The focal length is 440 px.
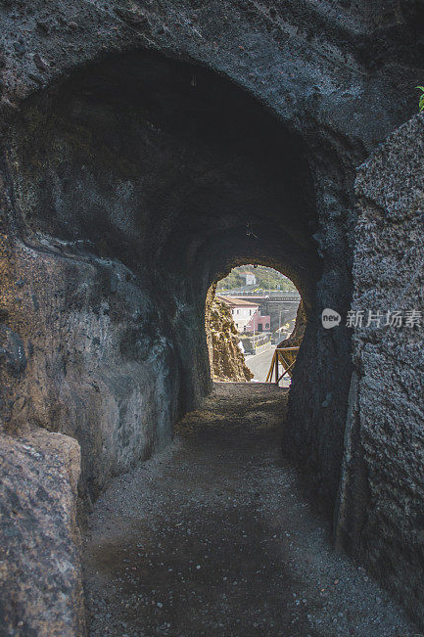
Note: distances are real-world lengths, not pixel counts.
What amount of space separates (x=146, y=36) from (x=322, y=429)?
3398 millimetres

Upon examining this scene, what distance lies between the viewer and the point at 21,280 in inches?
112

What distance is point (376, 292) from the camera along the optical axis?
258 centimetres

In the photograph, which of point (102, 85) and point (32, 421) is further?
point (102, 85)

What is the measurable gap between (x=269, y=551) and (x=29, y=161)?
132 inches

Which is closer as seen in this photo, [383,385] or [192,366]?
[383,385]

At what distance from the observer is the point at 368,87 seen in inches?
133

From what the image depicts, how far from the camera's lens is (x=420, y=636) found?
2.23 meters

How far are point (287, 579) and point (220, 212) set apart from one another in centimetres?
446

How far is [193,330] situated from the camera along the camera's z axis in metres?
7.23

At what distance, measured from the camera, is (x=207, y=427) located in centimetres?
604

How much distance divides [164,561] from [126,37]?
3.81m

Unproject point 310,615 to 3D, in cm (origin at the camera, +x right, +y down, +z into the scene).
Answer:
(58, 173, 256)

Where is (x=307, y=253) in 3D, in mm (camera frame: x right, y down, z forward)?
(1176, -791, 5380)

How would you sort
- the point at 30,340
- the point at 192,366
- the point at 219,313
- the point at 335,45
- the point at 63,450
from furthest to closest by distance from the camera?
the point at 219,313, the point at 192,366, the point at 335,45, the point at 30,340, the point at 63,450

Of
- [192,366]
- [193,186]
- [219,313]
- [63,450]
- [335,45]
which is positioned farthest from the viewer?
[219,313]

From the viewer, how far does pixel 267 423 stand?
239 inches

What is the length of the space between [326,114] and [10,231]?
248 cm

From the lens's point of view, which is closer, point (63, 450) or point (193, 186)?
point (63, 450)

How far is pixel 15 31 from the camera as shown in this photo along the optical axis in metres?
3.00

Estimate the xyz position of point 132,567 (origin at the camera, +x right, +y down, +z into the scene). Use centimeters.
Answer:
(-54, 168, 298)

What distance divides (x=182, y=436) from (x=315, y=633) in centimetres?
323

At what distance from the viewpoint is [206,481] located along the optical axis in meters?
4.27
